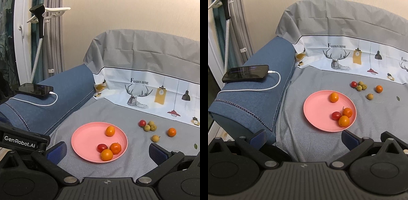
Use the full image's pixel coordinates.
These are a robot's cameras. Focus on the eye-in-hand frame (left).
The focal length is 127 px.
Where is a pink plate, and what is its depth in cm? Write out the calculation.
Position in the image: (82, 135)
Endpoints: (71, 142), (128, 142)
Size in the image = 128 - 71 = 57 px
Real size ≈ 19.7 cm
Distance = focal length * real size / size in the image = 127 * 19.7 / 57 = 43.9 cm
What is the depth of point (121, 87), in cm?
80.9
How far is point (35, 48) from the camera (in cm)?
79.1
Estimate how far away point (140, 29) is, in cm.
72.5
